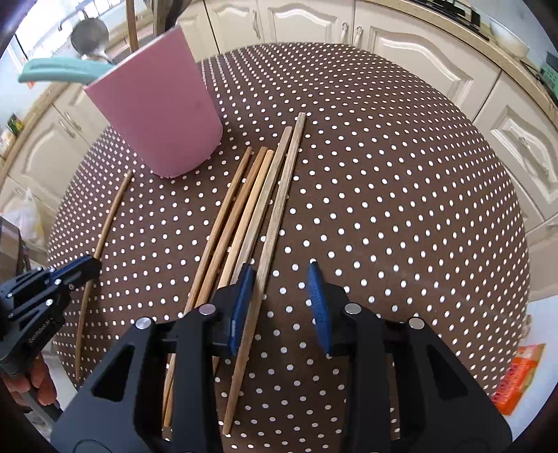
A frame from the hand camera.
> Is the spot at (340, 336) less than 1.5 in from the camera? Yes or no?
No.
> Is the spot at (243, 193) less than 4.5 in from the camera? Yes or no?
No.
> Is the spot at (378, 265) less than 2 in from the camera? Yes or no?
No.
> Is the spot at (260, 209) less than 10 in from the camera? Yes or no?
Yes.
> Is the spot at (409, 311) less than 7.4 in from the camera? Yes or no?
Yes.
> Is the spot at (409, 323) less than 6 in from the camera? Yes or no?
Yes.
